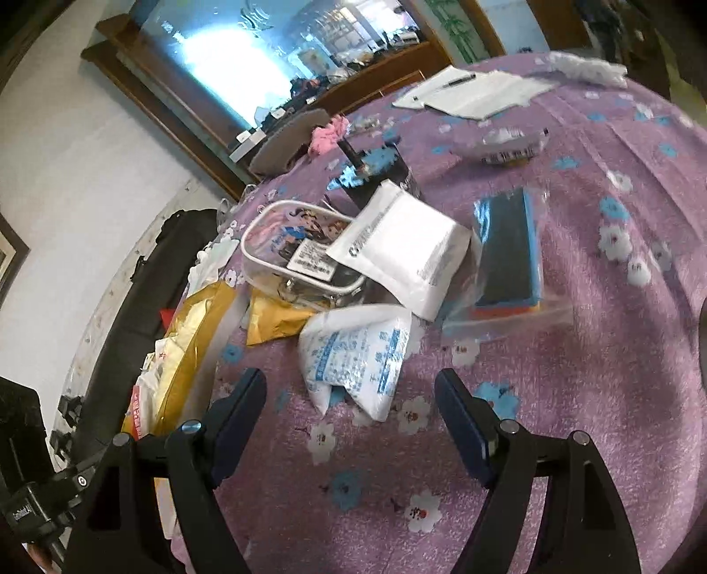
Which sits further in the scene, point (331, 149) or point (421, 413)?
point (331, 149)

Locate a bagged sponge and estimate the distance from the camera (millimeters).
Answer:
(507, 256), 112 millimeters

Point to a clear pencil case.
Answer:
[291, 251]

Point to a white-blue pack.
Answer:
(353,353)

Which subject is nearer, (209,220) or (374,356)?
(374,356)

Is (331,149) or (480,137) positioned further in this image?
(331,149)

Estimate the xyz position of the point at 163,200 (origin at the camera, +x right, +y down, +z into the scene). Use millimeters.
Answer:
(-1157, -612, 1321)

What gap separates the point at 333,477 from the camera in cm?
12.1

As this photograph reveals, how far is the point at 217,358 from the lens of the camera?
0.24 meters

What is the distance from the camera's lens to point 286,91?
1.09 meters

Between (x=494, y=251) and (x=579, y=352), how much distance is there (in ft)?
0.21

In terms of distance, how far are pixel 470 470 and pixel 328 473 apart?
0.09m

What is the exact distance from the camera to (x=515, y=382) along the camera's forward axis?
0.10 metres

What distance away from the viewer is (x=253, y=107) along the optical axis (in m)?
1.22

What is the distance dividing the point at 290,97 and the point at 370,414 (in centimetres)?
139.4

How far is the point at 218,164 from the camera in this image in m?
1.42

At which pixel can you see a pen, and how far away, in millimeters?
(462, 80), 355 millimeters

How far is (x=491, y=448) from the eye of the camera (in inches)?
2.45

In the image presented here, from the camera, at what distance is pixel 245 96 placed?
117.4 cm

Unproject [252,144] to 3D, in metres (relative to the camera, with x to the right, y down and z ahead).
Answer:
(-0.490, -0.777, 1.147)

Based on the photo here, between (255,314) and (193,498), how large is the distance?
156 mm

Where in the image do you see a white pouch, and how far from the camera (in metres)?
(402, 251), 0.160 metres
